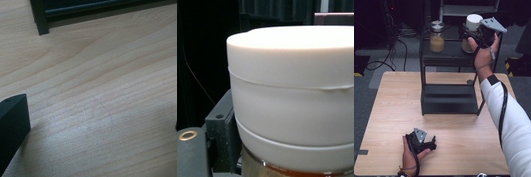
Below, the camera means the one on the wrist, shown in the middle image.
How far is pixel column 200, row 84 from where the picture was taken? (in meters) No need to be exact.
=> Roughly 1.5 m from the viewpoint.
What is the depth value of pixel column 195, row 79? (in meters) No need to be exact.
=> 1.4 m, roughly.
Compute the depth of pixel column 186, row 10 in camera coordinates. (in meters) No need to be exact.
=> The depth is 1.3 m.
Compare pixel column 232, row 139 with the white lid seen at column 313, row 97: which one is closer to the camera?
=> It's the white lid seen at column 313, row 97.
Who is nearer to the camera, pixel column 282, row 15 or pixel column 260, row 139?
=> Pixel column 260, row 139 is in front.
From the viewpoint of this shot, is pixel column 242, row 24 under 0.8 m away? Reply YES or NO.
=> NO
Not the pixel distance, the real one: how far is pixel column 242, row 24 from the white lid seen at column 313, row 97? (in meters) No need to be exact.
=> About 1.5 m, straight-line.
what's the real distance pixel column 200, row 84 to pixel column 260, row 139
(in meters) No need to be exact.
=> That's roughly 1.5 m.
